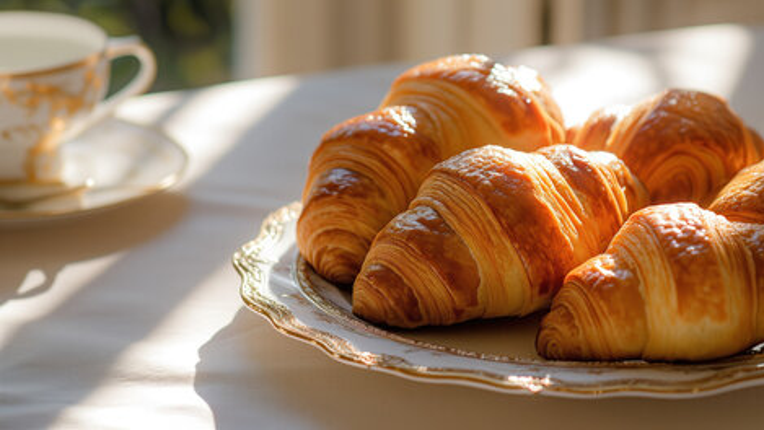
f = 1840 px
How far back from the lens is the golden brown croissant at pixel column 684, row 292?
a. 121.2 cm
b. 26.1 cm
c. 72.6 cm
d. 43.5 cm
c. 72.6 cm
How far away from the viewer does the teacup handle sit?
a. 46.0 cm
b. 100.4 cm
b. 100.4 cm
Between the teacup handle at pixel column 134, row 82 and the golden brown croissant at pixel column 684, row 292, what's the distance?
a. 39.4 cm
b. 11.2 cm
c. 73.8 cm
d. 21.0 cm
a. 39.4 cm
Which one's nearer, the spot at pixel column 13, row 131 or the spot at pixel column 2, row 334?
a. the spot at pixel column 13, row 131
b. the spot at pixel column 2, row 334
b. the spot at pixel column 2, row 334
